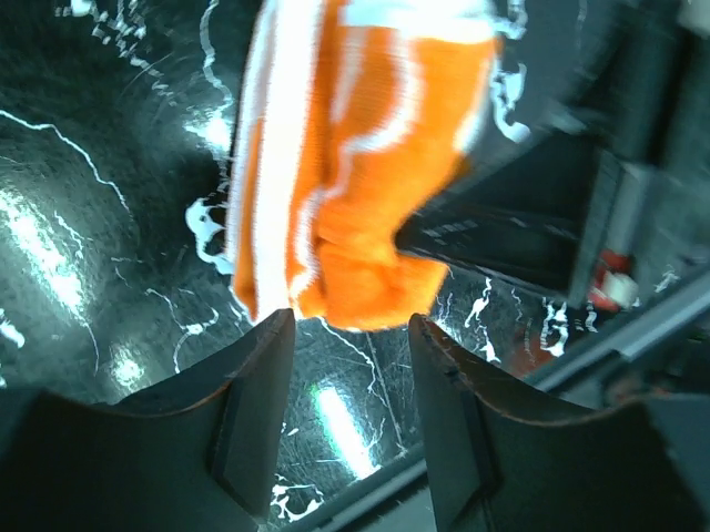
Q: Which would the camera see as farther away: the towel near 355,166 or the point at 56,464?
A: The towel near 355,166, I'd say.
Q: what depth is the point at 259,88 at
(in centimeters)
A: 17.3 centimeters or so.
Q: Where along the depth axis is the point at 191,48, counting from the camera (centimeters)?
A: The camera is 16.6 centimeters from the point at 191,48.
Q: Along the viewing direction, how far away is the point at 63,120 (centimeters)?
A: I'd say 15.6 centimeters.
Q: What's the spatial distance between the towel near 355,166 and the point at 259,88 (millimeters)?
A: Looks like 52 millimeters.
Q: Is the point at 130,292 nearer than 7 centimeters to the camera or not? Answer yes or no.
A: no
